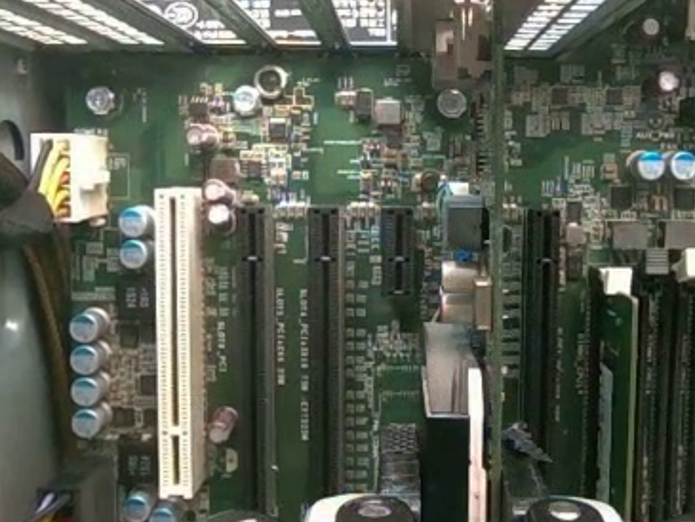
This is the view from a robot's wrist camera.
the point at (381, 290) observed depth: 216mm
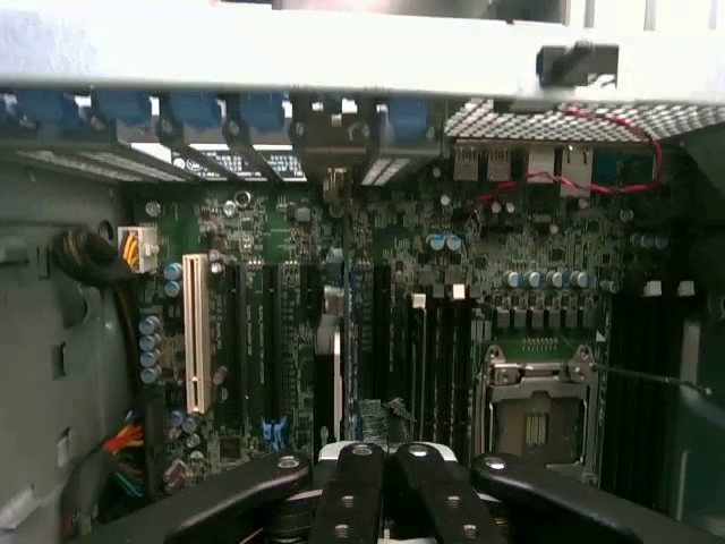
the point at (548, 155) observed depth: 226mm
